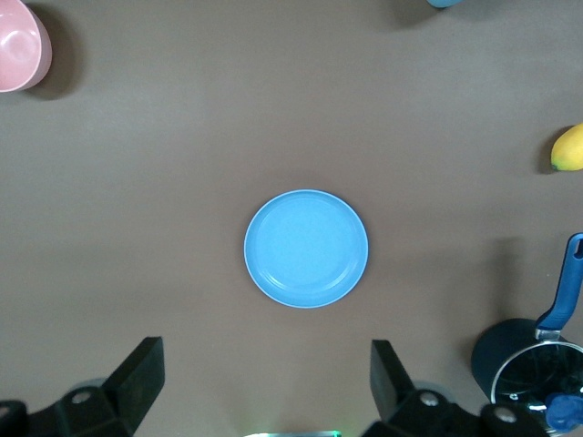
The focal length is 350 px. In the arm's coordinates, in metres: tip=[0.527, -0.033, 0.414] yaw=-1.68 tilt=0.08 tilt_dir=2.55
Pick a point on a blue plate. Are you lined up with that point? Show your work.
Blue plate: pixel (306, 243)
Spot straight below the gripper: (294, 209)
Gap right in the image ≈ 0.019 m
Gap up in the image ≈ -0.057 m
Image right, in the arm's axes = (cos(yaw), sin(yaw)) = (cos(-1.68), sin(-1.68)) = (-0.109, -0.994)
Image up, in the arm's axes = (-sin(yaw), cos(yaw)) = (0.994, -0.109)
Move = gap right × image right + gap up × image up = 0.019 × (-0.109, -0.994) + (-0.057) × (0.994, -0.109) = (-0.059, -0.013) m
Goal = tip + move = (0.527, -0.033) + (-0.059, -0.013) = (0.468, -0.046) m
Distance to move = √((-0.059)² + (-0.013)²) = 0.060 m
Lined up (within 0.02 m)? 0.060 ≥ 0.02, so no
